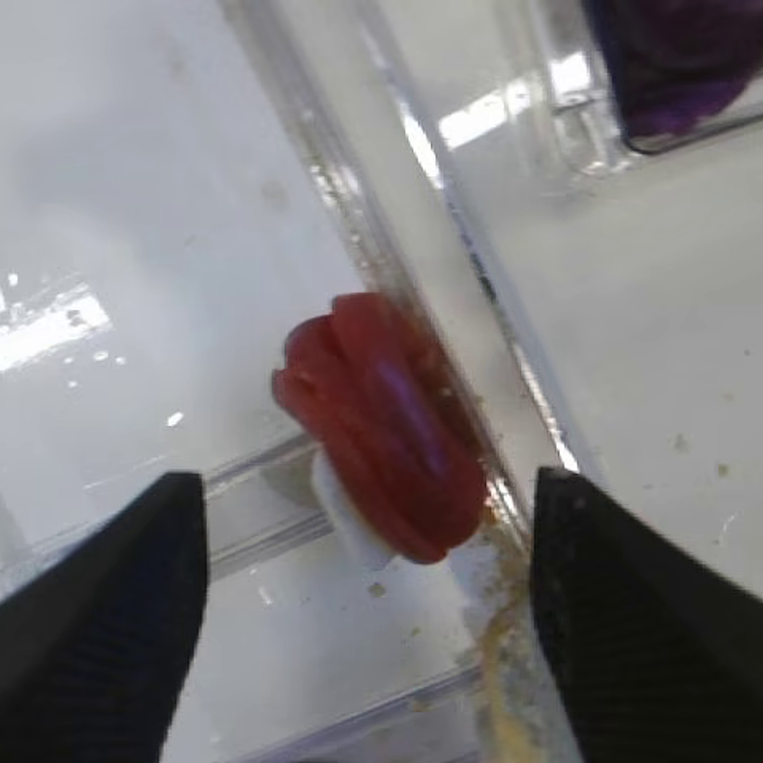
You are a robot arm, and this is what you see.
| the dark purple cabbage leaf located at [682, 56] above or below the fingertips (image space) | above |
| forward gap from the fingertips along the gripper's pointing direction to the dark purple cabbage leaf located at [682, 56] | 14.5 cm |
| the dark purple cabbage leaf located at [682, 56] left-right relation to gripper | right |
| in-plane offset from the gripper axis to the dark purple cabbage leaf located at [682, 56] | right by 9.5 cm, up by 6.5 cm |
